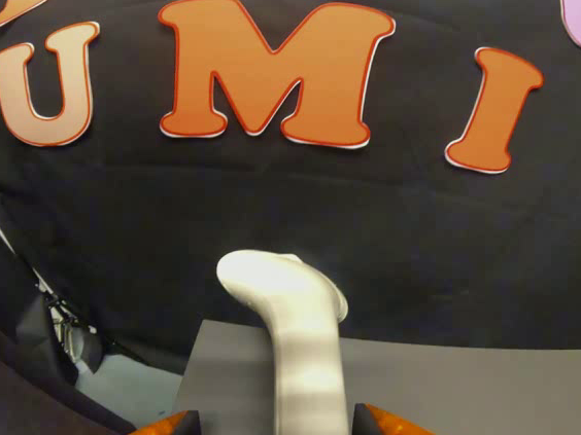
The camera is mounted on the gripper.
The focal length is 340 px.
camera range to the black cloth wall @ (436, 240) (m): 0.636
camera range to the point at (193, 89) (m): 0.488
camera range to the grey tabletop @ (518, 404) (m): 0.165
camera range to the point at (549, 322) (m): 0.763
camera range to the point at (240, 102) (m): 0.502
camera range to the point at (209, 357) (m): 0.193
